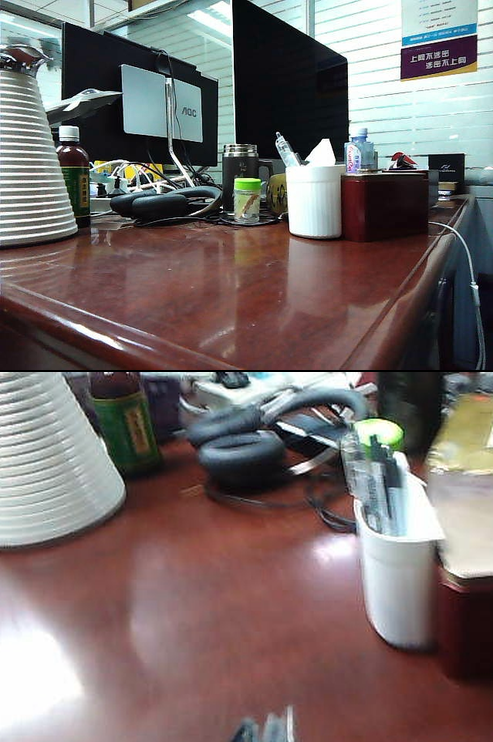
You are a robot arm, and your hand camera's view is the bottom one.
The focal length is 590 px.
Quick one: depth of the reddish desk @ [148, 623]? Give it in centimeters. 51.4 centimeters.
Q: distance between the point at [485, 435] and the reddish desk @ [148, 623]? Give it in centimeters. 33.7 centimeters.
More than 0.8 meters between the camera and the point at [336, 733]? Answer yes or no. No.
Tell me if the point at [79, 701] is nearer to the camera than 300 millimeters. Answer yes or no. No.
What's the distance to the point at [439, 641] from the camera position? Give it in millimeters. 412 millimeters.
